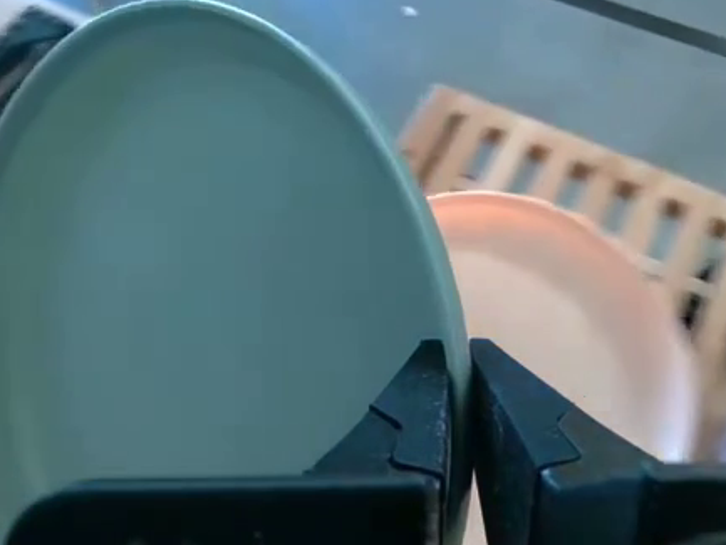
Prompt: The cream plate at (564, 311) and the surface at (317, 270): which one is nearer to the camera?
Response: surface at (317, 270)

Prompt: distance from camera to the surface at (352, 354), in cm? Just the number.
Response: 12.7

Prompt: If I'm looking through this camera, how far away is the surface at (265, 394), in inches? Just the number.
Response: 5.7

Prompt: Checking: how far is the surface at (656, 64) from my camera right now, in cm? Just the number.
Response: 159.3

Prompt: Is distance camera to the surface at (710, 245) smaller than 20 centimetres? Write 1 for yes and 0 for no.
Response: 0

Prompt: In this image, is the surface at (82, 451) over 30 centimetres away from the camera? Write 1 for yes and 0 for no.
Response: 0

